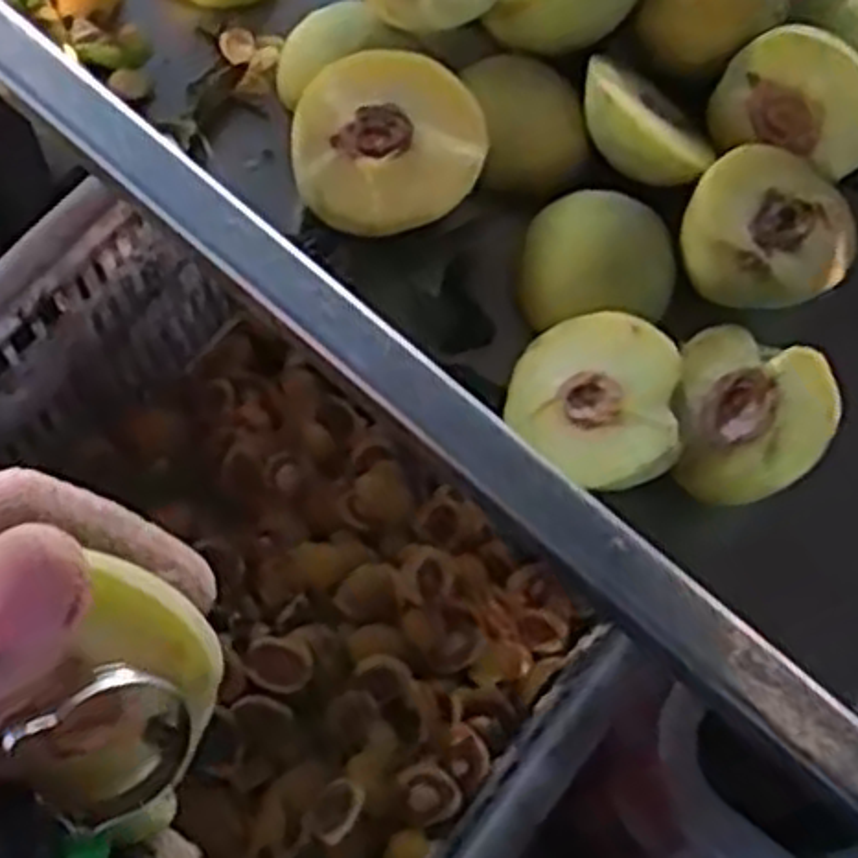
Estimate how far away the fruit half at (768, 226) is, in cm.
43.1
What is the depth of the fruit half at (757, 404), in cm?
39.9
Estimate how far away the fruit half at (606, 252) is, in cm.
42.1
